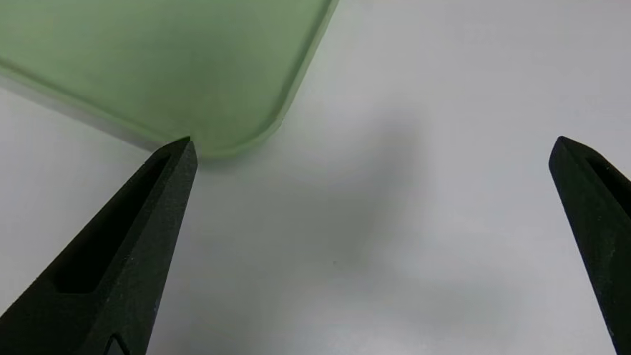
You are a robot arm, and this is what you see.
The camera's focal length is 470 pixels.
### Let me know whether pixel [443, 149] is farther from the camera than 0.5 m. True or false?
False.

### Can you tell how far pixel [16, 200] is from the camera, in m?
0.194 m.

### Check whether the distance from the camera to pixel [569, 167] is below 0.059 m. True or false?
False.

